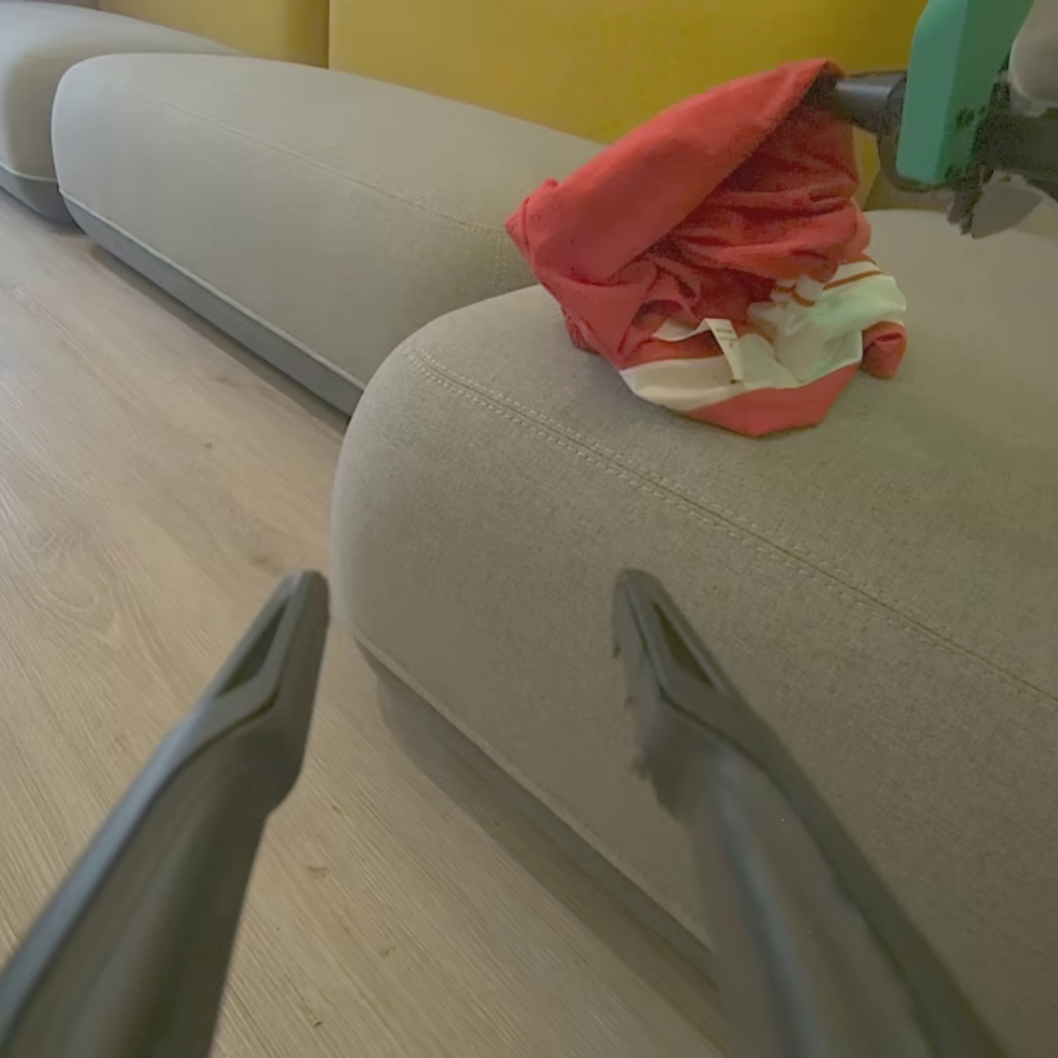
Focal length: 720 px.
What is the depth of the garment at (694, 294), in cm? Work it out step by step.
True span ≈ 14.0 cm
Edge pixels: (597, 353), (852, 200)
Span in pixels = √((852 − 597)² + (353 − 200)²) = 297 px
Depth = focal length × true span / span in pixels = 720 × 14.0 / 297 = 33.9 cm
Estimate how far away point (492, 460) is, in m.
0.403
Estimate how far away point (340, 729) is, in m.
0.608
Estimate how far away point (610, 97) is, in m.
1.137
